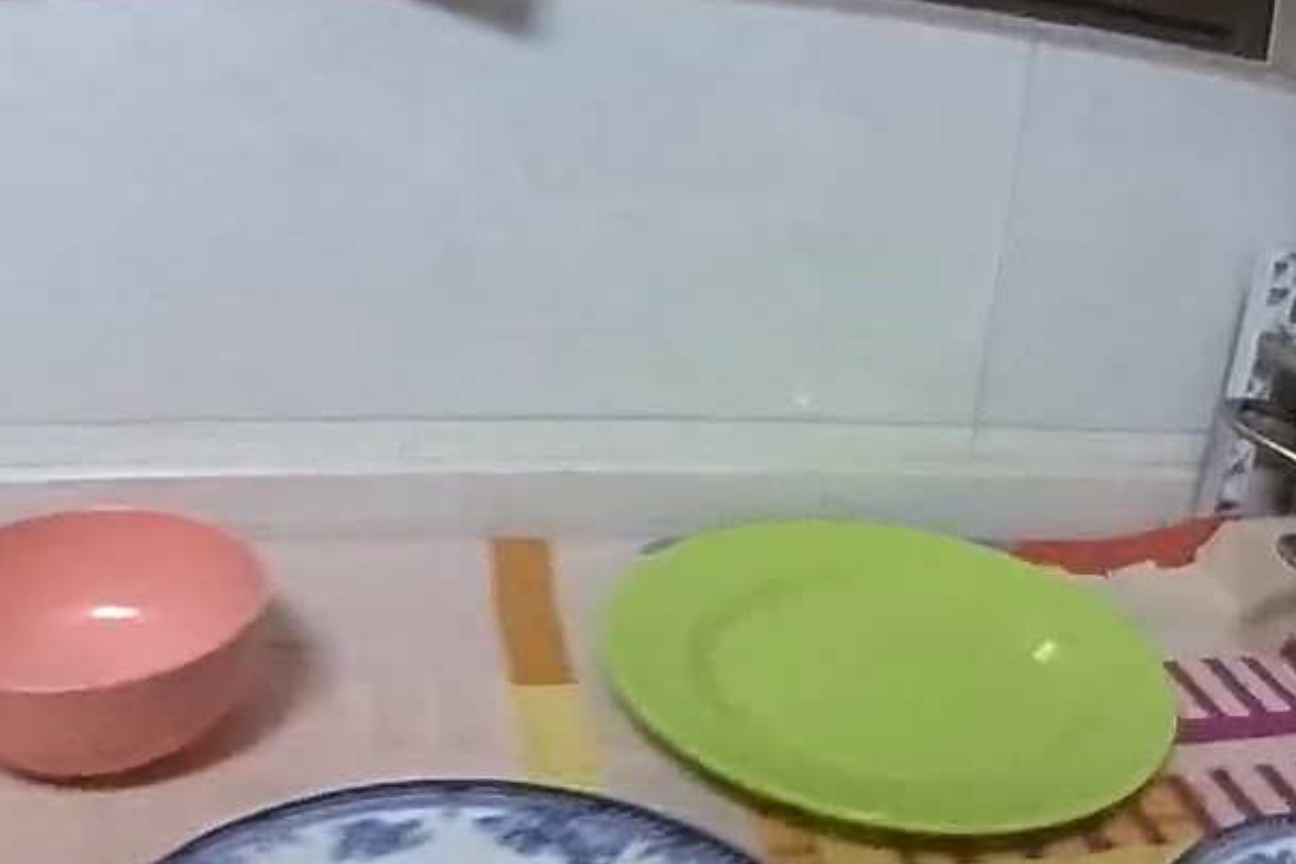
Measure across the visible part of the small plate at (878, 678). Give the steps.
Physical span ≈ 21.3 cm
Edges: (604, 631), (1175, 726)
Apparent span = √((1175 - 604)² + (726 - 631)²) = 579 px
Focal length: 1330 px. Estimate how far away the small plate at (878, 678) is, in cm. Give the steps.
Depth = focal length · physical span / apparent span = 1330 · 21.3 / 579 = 48.9 cm
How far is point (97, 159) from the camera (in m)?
0.475
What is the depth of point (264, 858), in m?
0.364
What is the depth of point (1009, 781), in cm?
42.8
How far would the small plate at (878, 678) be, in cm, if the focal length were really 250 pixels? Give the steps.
Depth = focal length · physical span / apparent span = 250 · 21.3 / 579 = 9.2 cm
